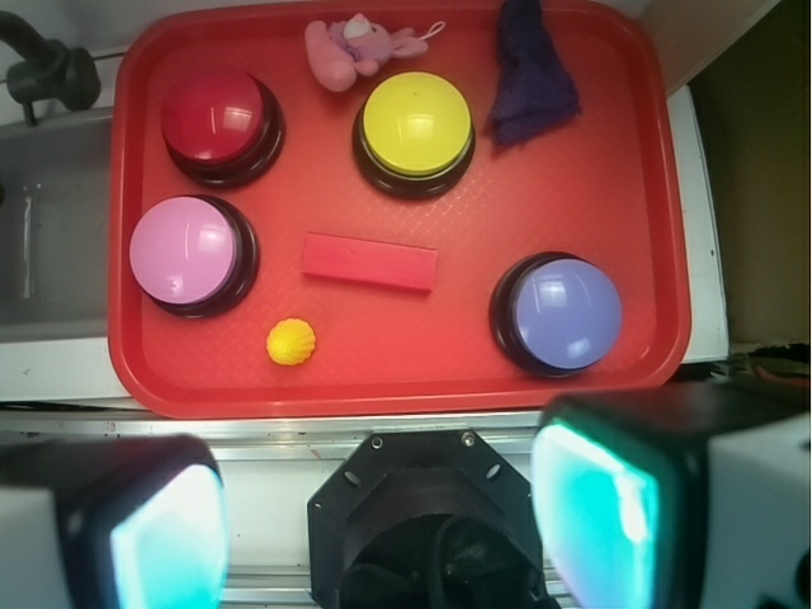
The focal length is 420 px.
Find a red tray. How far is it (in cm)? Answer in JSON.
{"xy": [382, 382], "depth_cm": 29.4}
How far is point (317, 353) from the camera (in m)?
0.294
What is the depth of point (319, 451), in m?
0.285
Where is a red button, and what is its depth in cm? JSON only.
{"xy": [212, 113], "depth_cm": 27.2}
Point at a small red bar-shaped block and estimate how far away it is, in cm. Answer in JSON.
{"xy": [369, 263], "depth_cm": 28.2}
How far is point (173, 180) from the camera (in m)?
0.299
